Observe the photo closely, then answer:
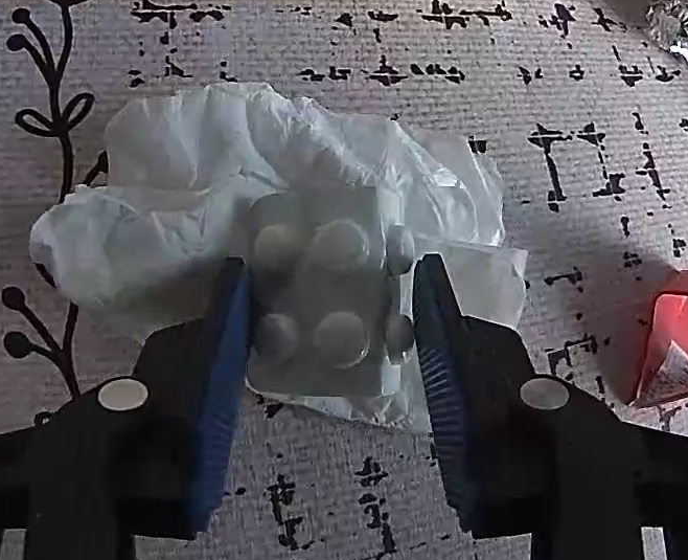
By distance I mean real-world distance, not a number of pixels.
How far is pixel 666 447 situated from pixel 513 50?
138 millimetres

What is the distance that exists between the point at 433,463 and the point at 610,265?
76 mm

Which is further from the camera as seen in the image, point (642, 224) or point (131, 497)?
point (642, 224)

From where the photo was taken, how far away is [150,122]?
127mm

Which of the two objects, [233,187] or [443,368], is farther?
[233,187]

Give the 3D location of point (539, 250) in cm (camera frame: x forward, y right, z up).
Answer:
(16.9, 5.3, 0.6)

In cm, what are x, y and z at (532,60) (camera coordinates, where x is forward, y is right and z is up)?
(18.3, 5.9, 6.5)

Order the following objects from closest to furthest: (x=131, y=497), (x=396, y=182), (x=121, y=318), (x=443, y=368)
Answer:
1. (x=131, y=497)
2. (x=443, y=368)
3. (x=121, y=318)
4. (x=396, y=182)

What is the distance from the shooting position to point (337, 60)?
0.538 ft

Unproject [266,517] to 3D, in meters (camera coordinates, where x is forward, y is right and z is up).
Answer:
(0.137, -0.017, -0.054)

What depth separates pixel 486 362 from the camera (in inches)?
3.73

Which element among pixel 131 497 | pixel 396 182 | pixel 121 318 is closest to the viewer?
pixel 131 497

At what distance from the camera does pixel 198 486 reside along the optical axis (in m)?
0.077

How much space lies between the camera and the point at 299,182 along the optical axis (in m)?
0.140

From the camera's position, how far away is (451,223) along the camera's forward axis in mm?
153

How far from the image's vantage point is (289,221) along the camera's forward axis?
0.126m

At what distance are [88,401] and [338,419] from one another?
0.073 meters

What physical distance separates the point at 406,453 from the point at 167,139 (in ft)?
0.293

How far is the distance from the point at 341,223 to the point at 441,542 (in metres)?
0.082

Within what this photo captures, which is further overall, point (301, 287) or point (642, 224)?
point (642, 224)

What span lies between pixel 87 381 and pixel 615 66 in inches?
7.19

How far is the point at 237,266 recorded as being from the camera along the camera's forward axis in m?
0.123

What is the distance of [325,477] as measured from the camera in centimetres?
14.3
